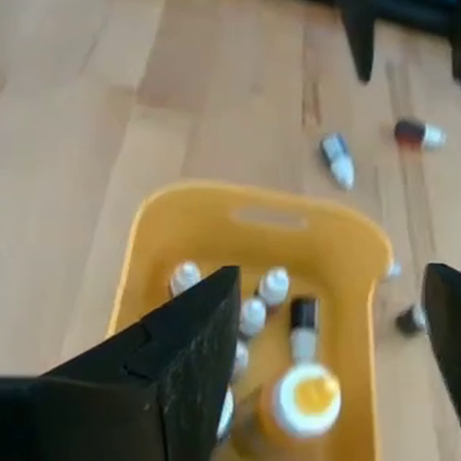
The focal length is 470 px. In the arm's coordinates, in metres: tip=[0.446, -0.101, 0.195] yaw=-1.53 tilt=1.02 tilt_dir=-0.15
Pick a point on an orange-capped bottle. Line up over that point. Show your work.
Orange-capped bottle: pixel (285, 415)
Going straight down, the gripper lands at: (207, 443)
Error right in the picture ≈ 0.018 m
Error up in the picture ≈ -0.005 m, after correcting for the viewing angle (in raw pixels, the point is above the landing spot)
Picture right, in the arm's axes = (cos(yaw), sin(yaw)) = (cos(-1.53), sin(-1.53)) = (0.041, -0.999)
Picture up, in the arm's axes = (-sin(yaw), cos(yaw)) = (0.999, 0.041)
Move = error right * picture right + error up * picture up = 0.018 * (0.041, -0.999) + (-0.005) * (0.999, 0.041) = (-0.004, -0.018) m
Goal = tip + move = (0.446, -0.101) + (-0.004, -0.018) = (0.442, -0.119) m
Length of the move = sqrt((-0.004)^2 + (-0.018)^2) = 0.018 m
Lined up before moving (within 0.02 m)? 0.018 < 0.02, so yes
